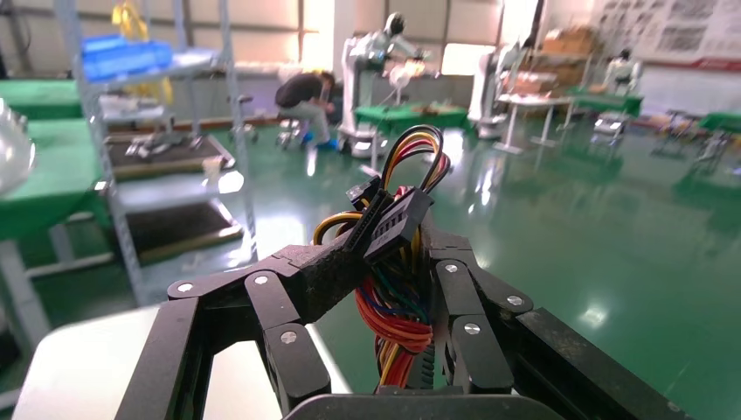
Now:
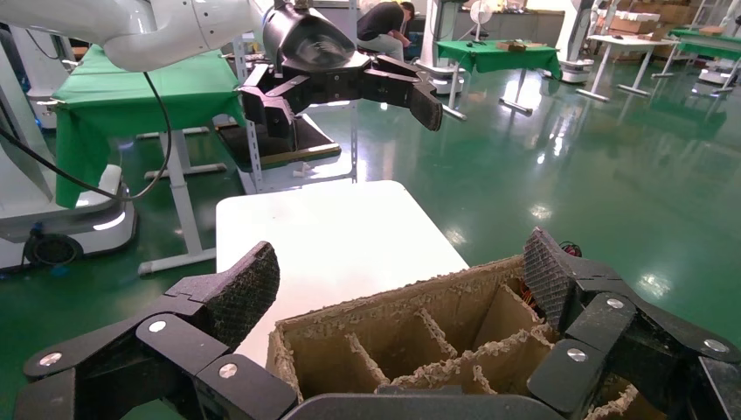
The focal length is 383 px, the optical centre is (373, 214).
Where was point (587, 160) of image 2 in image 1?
[506, 215]
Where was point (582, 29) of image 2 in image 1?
[491, 91]
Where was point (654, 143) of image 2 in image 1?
[565, 193]
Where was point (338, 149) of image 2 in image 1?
[239, 233]
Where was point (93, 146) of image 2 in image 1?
out of view
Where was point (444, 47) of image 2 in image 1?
[361, 114]
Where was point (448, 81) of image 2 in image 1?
[370, 145]
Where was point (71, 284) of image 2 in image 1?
out of view
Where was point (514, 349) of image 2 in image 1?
out of view
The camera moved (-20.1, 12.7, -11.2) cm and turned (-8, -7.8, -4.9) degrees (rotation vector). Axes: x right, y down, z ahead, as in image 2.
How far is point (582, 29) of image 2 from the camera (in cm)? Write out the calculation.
Same point in image 1: (491, 91)
Lens distortion: small
Without the rotation = (491, 91) rotated by (8, 7.8, 4.9) degrees = (574, 34)
Disparity in x = 574 - 582 = -8 px, too small to triangulate
Depth by eye: about 530.7 cm
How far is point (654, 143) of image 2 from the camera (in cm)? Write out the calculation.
Same point in image 1: (565, 193)
Lens distortion: small
Without the rotation = (565, 193) rotated by (8, 7.8, 4.9) degrees = (643, 155)
Disparity in y = 155 - 143 = 12 px
Pixels from centre = 155 - 214 = -59 px
Depth = (focal length * move down - pixels from centre * move ahead) / disparity = (383 * 12.7 - (-59) * (-11.2)) / 12 = (4864.1 - 660.8) / 12 = 4203.3 / 12 = 350.3 cm
